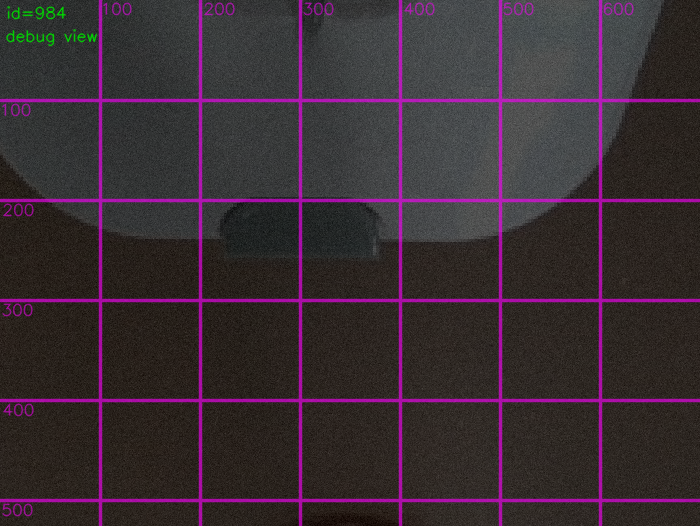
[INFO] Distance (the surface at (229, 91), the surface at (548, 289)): 0.351 m
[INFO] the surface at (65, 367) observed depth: 0.621 m
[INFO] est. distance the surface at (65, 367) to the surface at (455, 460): 0.339 m
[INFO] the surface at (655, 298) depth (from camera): 0.597 m
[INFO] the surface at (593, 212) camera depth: 0.543 m
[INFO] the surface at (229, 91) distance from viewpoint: 0.297 m
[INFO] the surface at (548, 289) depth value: 0.588 m
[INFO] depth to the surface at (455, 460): 0.725 m
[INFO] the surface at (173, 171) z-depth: 0.317 m
